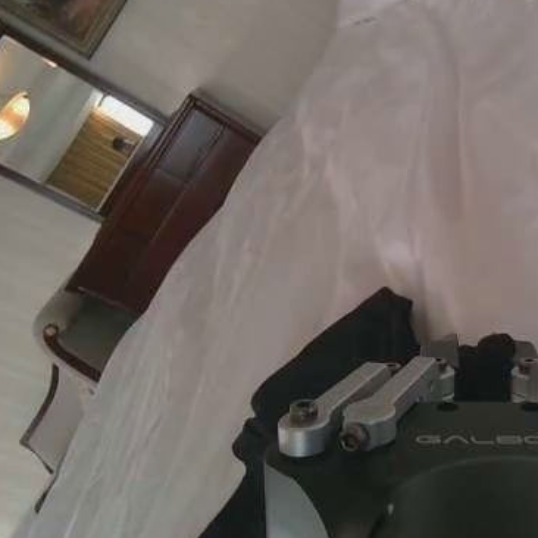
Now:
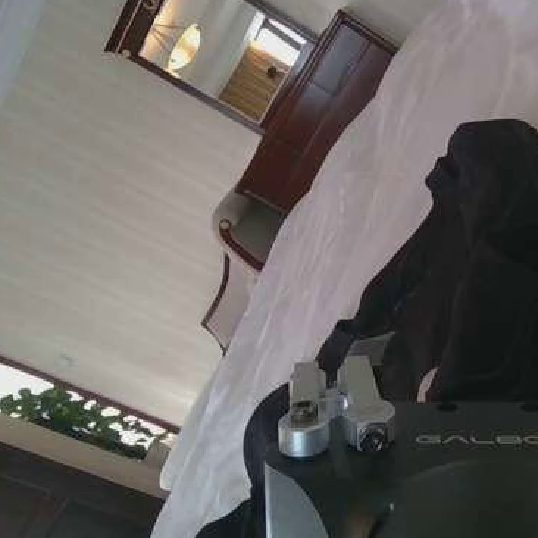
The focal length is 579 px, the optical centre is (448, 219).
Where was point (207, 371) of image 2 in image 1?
[28, 499]
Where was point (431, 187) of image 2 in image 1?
[242, 450]
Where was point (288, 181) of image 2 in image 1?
[131, 275]
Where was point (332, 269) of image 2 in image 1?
[141, 495]
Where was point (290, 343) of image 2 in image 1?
out of view
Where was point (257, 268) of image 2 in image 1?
[94, 378]
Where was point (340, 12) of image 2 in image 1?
[191, 96]
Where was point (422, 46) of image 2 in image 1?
[265, 178]
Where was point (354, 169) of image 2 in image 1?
[186, 324]
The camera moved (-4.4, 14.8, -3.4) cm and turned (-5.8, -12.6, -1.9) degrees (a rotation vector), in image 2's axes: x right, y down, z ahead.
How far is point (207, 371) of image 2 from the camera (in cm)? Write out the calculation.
Same point in image 1: (28, 499)
Lens distortion: too large to triangulate
Estimated depth ≈ 415.7 cm
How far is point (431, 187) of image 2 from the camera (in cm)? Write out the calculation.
Same point in image 1: (242, 450)
Lens distortion: small
With the camera's turn undone = (242, 450) rotated by (5.8, 12.6, 1.9) degrees = (376, 370)
Disparity in y = 370 - 187 = 183 px
Pixels from centre = 370 - 219 = 151 px
Depth = (focal length * move down - pixels from centre * move ahead) / disparity = (579 * 14.8 - 151 * (-3.4)) / 183 = (8569.2 - (-513.4)) / 183 = 9082.6 / 183 = 49.6 cm
